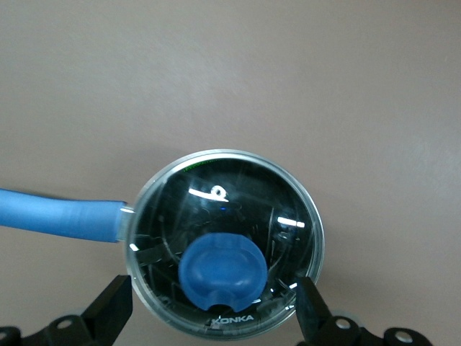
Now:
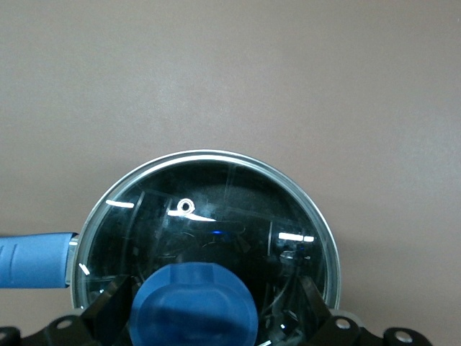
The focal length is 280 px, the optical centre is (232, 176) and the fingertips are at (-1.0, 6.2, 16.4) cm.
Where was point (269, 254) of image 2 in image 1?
[270, 233]
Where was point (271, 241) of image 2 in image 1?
[271, 223]
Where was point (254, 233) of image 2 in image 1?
[260, 215]
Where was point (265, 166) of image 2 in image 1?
[280, 166]
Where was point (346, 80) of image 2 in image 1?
[348, 97]
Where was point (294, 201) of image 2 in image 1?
[296, 195]
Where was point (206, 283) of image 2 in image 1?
[234, 248]
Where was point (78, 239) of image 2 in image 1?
[132, 208]
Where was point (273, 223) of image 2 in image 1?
[274, 209]
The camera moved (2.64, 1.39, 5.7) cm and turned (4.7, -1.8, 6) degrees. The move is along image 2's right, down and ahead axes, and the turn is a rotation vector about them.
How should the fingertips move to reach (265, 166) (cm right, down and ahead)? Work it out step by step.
Same point in image 1: (280, 166)
Lens distortion: small
With the camera's turn undone = (280, 166) rotated by (-4.7, 1.8, -6) degrees = (289, 183)
Parallax in x = 289 - 265 = 24 px
Pixels from centre = 289 - 232 = 57 px
Depth = (focal length · move right - pixels from centre · move ahead) / parallax = (280 · 2.64 - 57 · 5.7) / 24 = (739.2 - 324.9) / 24 = 414.3 / 24 = 17.3 cm
Right of the camera = (x - centre x) · depth / focal length = (265 - 232) · 17.3 / 280 = 2.0 cm
Down from the camera = (y - centre y) · depth / focal length = (166 - 176) · 17.3 / 280 = -0.6 cm
Offset = (right, down, depth) - fingertips = (2.0, -0.6, 17.3) - (-1.0, 6.2, 16.4) = (3.0, -6.8, 0.9) cm
If I closed now, would that point be between the fingertips? no
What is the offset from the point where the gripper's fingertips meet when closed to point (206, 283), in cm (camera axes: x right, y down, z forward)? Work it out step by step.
Same point in image 1: (234, 248)
Lens distortion: small
With the camera's turn undone = (234, 248) rotated by (-4.7, 1.8, -6) degrees = (252, 272)
Parallax in x = 252 - 206 = 46 px
Pixels from centre = 252 - 232 = 20 px
Depth = (focal length · move right - pixels from centre · move ahead) / parallax = (280 · 2.64 - 20 · 5.7) / 46 = (739.2 - 114) / 46 = 625.2 / 46 = 13.6 cm
Right of the camera = (x - centre x) · depth / focal length = (206 - 232) · 13.6 / 280 = -1.3 cm
Down from the camera = (y - centre y) · depth / focal length = (283 - 176) · 13.6 / 280 = 5.2 cm
Offset = (right, down, depth) - fingertips = (-1.3, 5.2, 13.6) - (-1.0, 6.2, 16.4) = (-0.3, -1.0, -2.8) cm
If I closed now, would that point be between the fingertips? maybe
